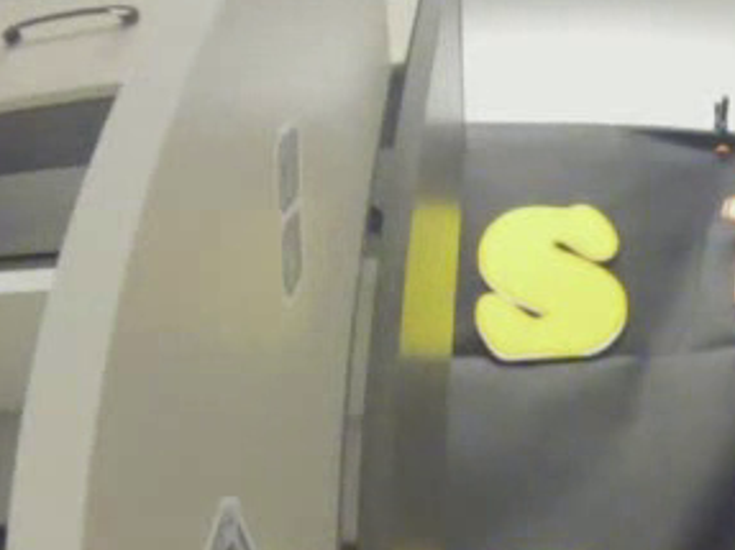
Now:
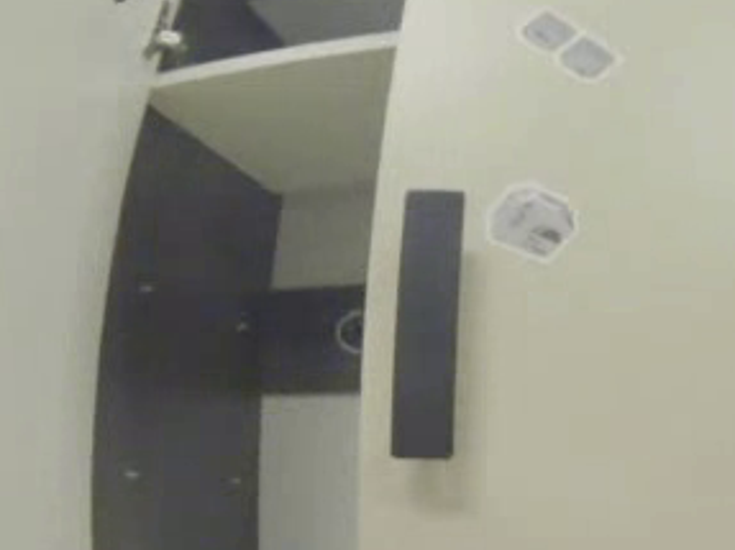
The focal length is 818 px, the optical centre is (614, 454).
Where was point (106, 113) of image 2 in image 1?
out of view
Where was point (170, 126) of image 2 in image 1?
out of view
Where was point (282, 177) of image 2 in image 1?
out of view
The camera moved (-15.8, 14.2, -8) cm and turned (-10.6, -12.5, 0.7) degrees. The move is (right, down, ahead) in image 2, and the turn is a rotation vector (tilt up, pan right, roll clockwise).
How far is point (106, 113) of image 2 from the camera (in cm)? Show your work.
In image 1: out of view, so can't triangulate
Depth by eye ≈ 45.4 cm
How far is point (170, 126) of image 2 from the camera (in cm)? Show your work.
In image 1: out of view, so can't triangulate
Depth by eye ≈ 54.3 cm
